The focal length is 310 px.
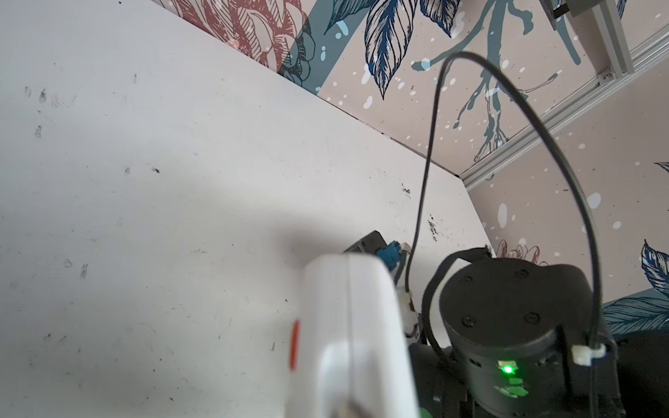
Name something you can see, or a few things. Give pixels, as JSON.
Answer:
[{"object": "remote", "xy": [354, 365]}]

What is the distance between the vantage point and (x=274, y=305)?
0.309 metres

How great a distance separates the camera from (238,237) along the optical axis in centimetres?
32.2

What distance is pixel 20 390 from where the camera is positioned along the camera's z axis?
0.176 meters

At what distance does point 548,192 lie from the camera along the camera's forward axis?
78.8 cm

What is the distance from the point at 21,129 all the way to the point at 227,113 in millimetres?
200

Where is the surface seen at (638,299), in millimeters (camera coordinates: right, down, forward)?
(622, 173, 611)

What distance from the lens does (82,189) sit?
0.253 meters

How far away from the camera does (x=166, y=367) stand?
0.740ft

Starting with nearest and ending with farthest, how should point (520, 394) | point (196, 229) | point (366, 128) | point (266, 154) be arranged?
point (520, 394) < point (196, 229) < point (266, 154) < point (366, 128)

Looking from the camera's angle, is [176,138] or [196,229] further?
[176,138]

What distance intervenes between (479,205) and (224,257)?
83.2 cm

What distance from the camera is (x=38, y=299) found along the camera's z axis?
20.2 cm

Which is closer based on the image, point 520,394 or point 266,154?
point 520,394

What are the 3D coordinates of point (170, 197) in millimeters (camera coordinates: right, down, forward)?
(-155, -10, 298)

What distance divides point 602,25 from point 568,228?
39.7cm

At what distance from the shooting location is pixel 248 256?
318 millimetres

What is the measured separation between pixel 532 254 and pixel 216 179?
2.586ft
